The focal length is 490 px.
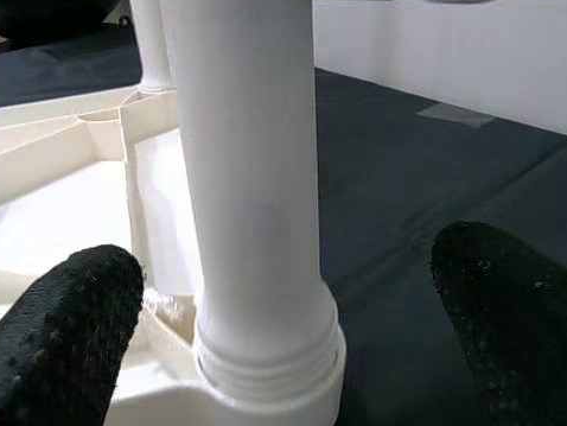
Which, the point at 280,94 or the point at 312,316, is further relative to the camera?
the point at 312,316

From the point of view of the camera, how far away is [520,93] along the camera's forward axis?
1.494 feet

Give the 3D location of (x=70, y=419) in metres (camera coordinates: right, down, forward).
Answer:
(-0.030, 0.029, 0.066)

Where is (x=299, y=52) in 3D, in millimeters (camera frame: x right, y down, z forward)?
(4, -38, 114)

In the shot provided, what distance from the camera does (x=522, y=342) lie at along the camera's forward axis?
0.238ft

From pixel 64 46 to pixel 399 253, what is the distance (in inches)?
27.55

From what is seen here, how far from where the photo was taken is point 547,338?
0.068 meters

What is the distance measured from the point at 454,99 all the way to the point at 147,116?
315mm

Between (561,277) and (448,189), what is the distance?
0.287m

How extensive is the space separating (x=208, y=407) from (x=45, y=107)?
0.340 meters

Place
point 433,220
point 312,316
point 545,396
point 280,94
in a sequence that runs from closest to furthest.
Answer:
point 545,396
point 280,94
point 312,316
point 433,220

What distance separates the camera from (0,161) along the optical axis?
0.321 m

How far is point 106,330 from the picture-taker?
0.262 ft

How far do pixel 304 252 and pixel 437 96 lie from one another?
0.439 metres

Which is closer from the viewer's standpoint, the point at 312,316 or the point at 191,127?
the point at 191,127

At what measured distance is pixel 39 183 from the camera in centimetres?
34.2

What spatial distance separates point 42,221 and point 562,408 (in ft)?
1.000

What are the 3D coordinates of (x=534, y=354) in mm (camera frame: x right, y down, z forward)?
(36, 20, 70)

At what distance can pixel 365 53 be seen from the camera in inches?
22.91

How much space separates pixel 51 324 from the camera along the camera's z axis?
0.066 metres

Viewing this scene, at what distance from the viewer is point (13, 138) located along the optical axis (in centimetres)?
36.4

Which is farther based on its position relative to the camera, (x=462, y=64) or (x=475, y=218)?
(x=462, y=64)

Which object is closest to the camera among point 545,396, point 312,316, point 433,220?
point 545,396
